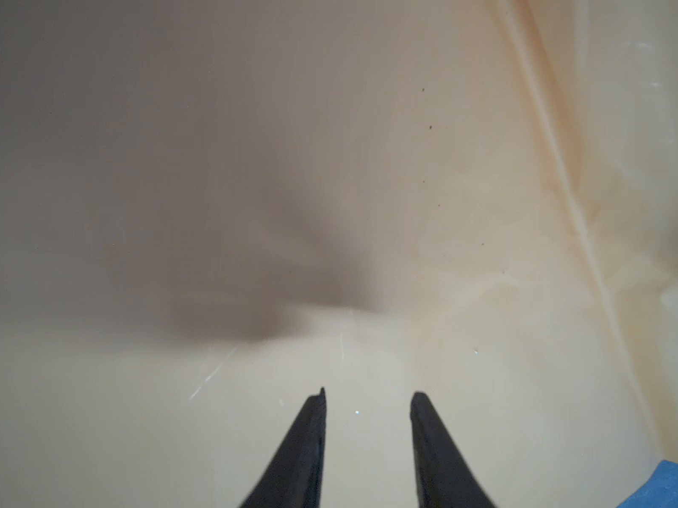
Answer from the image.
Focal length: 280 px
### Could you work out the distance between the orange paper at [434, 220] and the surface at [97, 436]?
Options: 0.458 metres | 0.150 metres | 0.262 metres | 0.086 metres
0.150 metres

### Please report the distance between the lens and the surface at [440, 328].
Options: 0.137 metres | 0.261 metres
0.137 metres

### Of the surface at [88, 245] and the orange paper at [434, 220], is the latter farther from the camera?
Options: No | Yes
Yes

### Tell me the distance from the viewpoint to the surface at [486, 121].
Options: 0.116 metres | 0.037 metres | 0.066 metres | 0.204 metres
0.116 metres

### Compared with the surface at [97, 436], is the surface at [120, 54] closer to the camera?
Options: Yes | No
Yes

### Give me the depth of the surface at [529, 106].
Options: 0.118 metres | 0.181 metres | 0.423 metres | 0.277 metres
0.118 metres

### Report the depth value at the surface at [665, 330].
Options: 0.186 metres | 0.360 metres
0.186 metres

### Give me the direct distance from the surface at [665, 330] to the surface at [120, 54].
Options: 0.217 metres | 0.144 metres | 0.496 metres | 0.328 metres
0.328 metres

